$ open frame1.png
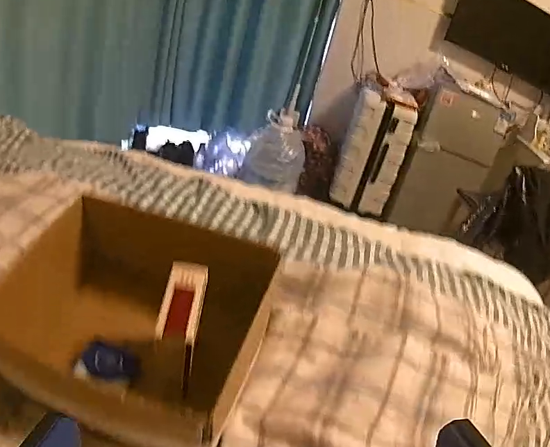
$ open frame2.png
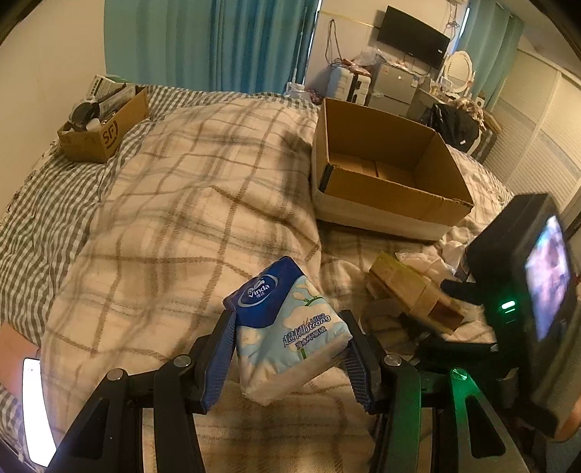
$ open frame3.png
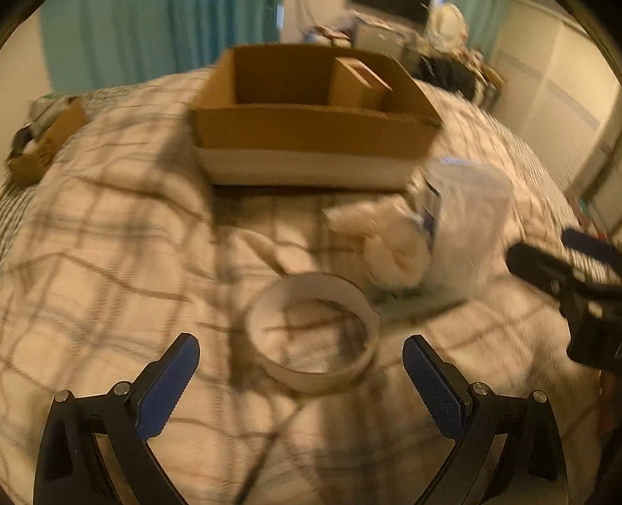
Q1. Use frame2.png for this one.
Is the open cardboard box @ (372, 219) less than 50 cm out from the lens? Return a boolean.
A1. True

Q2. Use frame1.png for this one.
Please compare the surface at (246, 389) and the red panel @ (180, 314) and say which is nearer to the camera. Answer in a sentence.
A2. The red panel @ (180, 314) is in front.

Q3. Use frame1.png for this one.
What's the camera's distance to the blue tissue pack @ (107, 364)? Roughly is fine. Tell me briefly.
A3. Somewhere near 36 cm.

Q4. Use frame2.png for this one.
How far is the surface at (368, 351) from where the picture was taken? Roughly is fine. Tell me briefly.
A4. 8 cm or so.

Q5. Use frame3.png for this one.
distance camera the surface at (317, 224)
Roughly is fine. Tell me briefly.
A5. About 23 cm.

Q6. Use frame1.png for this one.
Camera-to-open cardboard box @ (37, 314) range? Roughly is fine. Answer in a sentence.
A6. The open cardboard box @ (37, 314) sits about 37 cm away.

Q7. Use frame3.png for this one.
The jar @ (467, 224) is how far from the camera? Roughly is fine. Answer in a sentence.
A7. The camera is 13 cm from the jar @ (467, 224).

